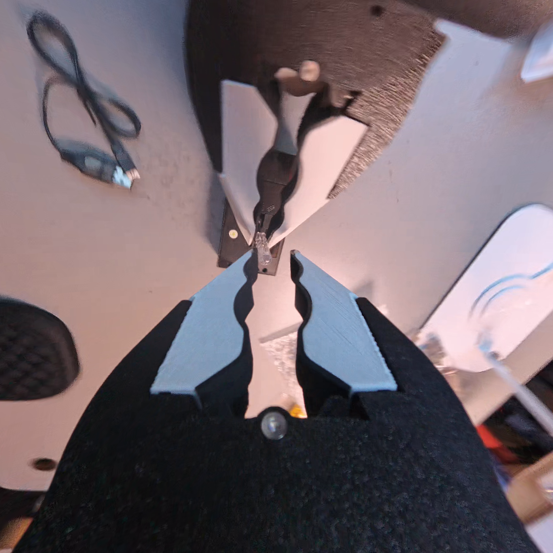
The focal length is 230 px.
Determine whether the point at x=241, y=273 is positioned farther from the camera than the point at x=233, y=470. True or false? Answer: True
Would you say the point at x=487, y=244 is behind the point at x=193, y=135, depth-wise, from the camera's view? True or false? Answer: True
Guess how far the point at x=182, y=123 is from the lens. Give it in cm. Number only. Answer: 18.1
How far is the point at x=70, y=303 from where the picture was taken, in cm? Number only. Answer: 23.7
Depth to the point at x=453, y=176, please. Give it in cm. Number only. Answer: 22.6
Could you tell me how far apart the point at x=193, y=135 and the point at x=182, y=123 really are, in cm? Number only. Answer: 1.0
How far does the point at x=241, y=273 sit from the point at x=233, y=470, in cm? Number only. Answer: 7.7
